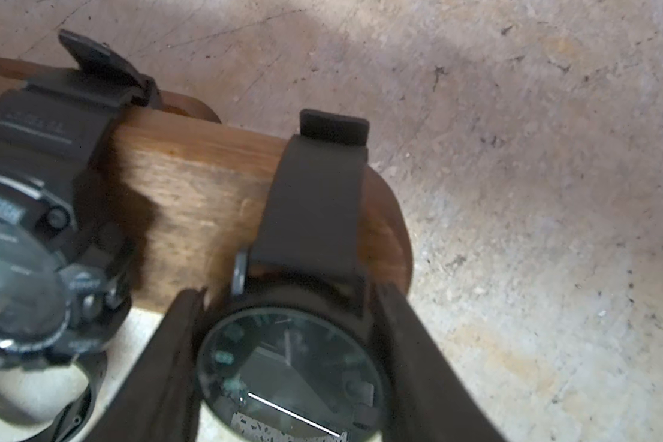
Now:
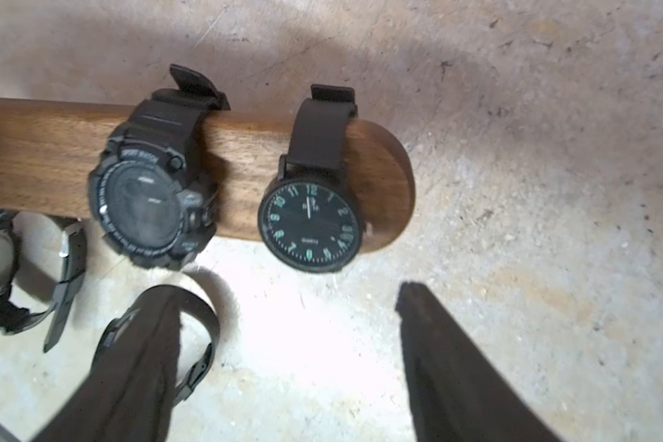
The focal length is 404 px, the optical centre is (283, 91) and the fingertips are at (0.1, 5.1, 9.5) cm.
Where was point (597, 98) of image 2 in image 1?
[606, 142]
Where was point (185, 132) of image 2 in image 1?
[79, 157]
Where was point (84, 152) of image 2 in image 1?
out of view
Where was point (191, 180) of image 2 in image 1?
[85, 246]
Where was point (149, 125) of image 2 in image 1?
[13, 141]
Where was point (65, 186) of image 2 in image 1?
out of view
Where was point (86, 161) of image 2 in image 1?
out of view
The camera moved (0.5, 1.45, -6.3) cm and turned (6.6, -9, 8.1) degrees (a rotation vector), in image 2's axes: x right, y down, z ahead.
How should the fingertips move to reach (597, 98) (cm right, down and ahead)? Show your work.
Same point in image 1: (606, 142)
Lens distortion: small
With the camera's turn undone = (606, 142) rotated by (-6.6, 9, -8.1) degrees = (742, 143)
Shift in x = 742 − 597 = 145 px
Pixels from centre = 742 − 283 = 459 px
Depth = (focal length × move right − pixels from centre × move ahead) ÷ shift = (404 × 0.5 − 459 × (-6.3)) ÷ 145 = (202 − (-2891.7)) ÷ 145 = 3093.7 ÷ 145 = 21.3 cm
Right of the camera = (x − centre x) × depth ÷ focal length = (597 − 283) × 21.3 ÷ 404 = 16.6 cm
Down from the camera = (y − centre y) × depth ÷ focal length = (98 − 91) × 21.3 ÷ 404 = 0.4 cm
From the fingertips = (right, down, depth) − fingertips = (16.6, 0.4, 21.3) − (0.1, 5.1, 9.5) = (16.5, -4.7, 11.8) cm
Between the fingers? no
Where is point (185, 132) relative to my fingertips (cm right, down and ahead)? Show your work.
Same point in image 1: (79, 157)
Lens distortion: small
With the camera's turn undone = (79, 157) rotated by (-6.6, 9, -8.1) degrees = (163, 223)
Shift in y = 223 − 132 = 91 px
Pixels from centre = 223 − 91 = 132 px
Depth = (focal length × move down − pixels from centre × move ahead) ÷ shift = (404 × 1.45 − 132 × (-6.3)) ÷ 91 = (585.8 − (-831.6)) ÷ 91 = 1417.4 ÷ 91 = 15.6 cm
Right of the camera = (x − centre x) × depth ÷ focal length = (185 − 283) × 15.6 ÷ 404 = -3.8 cm
Down from the camera = (y − centre y) × depth ÷ focal length = (132 − 91) × 15.6 ÷ 404 = 1.6 cm
From the fingertips = (right, down, depth) − fingertips = (-3.8, 1.6, 15.6) − (0.1, 5.1, 9.5) = (-3.9, -3.5, 6.1) cm
Between the fingers? no
